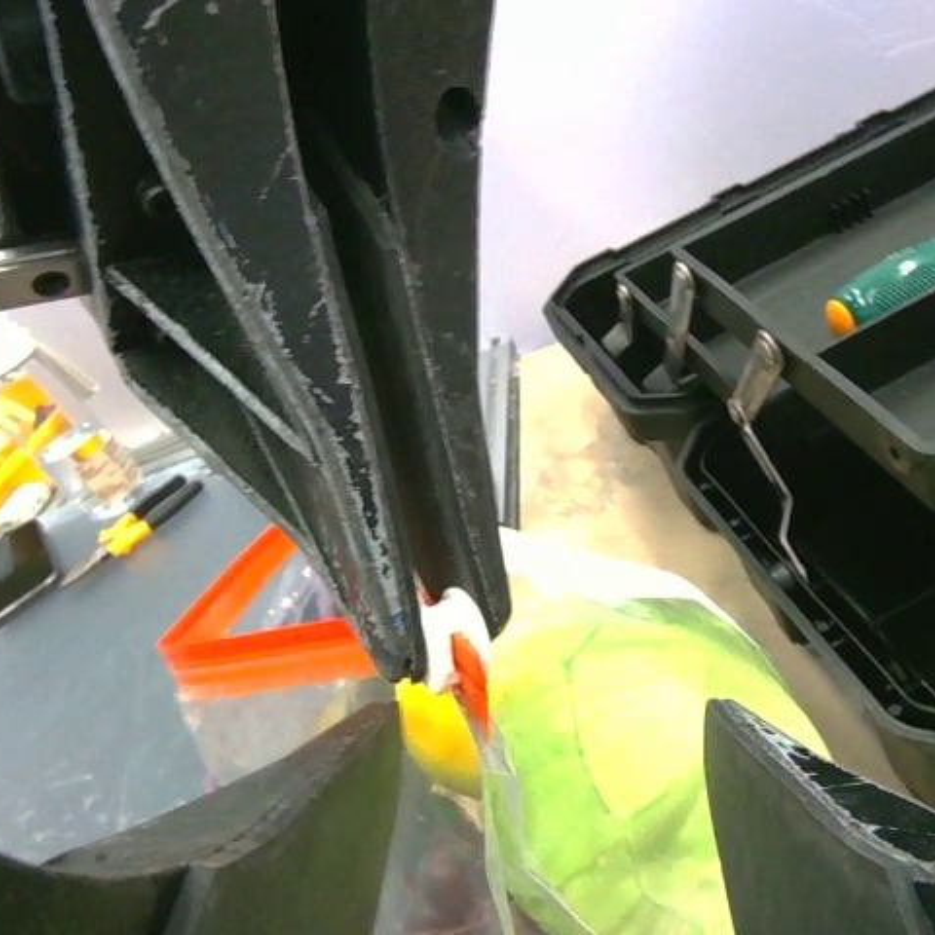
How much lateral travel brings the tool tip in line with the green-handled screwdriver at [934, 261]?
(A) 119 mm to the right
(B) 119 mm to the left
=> A
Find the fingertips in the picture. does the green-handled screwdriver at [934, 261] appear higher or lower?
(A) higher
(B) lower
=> A
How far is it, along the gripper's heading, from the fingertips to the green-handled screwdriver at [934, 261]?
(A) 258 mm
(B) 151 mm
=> B
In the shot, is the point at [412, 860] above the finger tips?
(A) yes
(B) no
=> B
